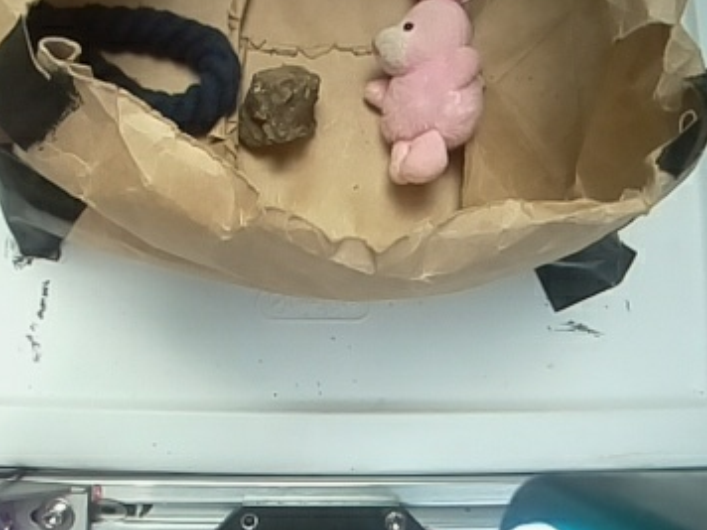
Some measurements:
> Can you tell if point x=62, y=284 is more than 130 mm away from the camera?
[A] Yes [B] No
A
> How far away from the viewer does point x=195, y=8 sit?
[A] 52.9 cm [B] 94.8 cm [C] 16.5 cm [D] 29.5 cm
D
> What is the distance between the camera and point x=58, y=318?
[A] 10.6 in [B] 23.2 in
A
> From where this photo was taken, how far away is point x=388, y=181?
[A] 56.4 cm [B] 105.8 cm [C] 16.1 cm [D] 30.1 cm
D
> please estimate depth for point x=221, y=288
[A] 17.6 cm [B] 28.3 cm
B
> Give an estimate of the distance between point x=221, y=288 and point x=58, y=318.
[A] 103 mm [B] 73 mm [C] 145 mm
B
